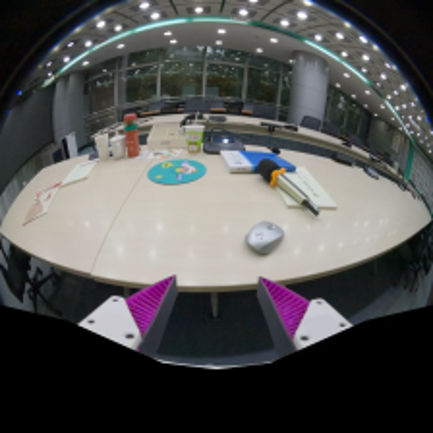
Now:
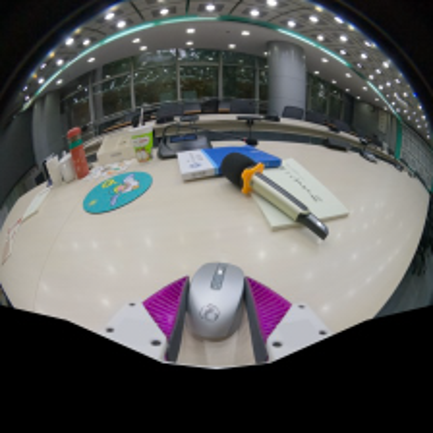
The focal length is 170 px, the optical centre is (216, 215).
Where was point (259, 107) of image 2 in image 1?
[280, 112]
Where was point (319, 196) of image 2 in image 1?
[318, 194]
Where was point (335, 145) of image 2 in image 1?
[342, 160]
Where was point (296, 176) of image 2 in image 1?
[305, 180]
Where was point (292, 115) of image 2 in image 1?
[310, 125]
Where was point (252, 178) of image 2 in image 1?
[277, 177]
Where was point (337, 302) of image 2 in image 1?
[323, 248]
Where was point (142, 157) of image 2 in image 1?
[192, 149]
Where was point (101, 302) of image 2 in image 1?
[189, 234]
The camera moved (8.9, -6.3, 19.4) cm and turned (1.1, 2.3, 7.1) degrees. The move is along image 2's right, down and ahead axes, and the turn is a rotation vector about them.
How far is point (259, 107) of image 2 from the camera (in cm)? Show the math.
Same point in image 1: (280, 112)
Lens distortion: too large to triangulate
Depth ≈ 465.0 cm
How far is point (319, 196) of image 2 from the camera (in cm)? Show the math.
Same point in image 1: (318, 194)
Lens distortion: too large to triangulate
Depth ≈ 34.4 cm
